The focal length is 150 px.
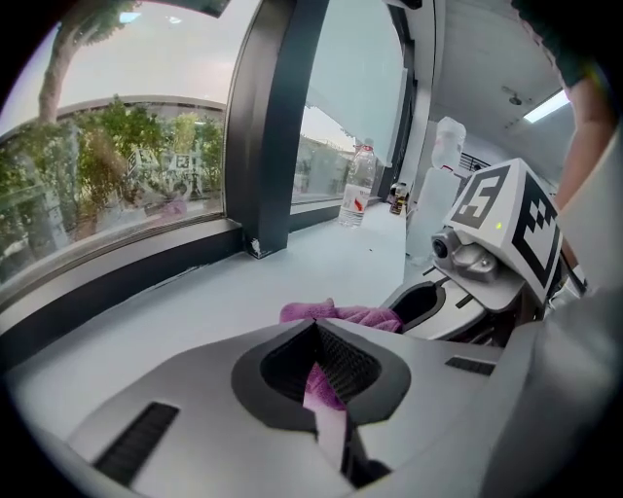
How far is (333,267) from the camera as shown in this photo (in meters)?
0.279

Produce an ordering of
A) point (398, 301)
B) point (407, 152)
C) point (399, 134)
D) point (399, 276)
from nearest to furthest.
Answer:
point (398, 301) < point (399, 276) < point (399, 134) < point (407, 152)

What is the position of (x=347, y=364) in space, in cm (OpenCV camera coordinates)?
(1.9, 6.4, 6.7)

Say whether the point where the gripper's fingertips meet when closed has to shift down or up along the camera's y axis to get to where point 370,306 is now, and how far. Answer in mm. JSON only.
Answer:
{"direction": "down", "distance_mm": 36}

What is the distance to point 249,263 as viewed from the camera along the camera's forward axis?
0.244 meters

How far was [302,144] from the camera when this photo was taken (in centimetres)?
40.6

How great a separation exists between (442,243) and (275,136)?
236 millimetres

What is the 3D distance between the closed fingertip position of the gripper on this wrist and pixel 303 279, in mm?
128

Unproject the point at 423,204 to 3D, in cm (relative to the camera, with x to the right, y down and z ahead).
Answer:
(98.3, -38.3, 109.3)

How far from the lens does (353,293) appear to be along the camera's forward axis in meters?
0.226

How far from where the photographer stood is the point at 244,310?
0.165 metres

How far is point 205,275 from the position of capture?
196 millimetres

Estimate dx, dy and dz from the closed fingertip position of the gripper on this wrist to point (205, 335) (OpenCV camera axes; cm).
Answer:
(-12.4, 4.2, 1.5)

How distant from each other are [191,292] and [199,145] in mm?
249

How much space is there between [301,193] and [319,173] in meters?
0.123

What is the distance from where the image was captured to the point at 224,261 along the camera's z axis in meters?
0.234

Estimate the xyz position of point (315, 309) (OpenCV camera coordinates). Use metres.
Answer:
(0.003, 0.060, 0.135)

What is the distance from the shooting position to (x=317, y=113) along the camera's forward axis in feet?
1.252

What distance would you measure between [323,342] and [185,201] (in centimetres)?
31.3

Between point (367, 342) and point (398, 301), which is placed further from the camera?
point (398, 301)

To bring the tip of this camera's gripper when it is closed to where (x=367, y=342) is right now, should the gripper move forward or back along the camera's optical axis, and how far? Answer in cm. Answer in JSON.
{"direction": "back", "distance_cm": 4.5}

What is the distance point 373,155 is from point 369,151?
2.3 centimetres

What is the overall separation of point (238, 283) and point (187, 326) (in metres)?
0.090

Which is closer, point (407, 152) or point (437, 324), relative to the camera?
point (437, 324)

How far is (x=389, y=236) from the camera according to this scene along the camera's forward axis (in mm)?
501

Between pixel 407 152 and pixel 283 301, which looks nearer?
pixel 283 301

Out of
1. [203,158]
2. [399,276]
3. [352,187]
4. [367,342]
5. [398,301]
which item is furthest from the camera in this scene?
[352,187]
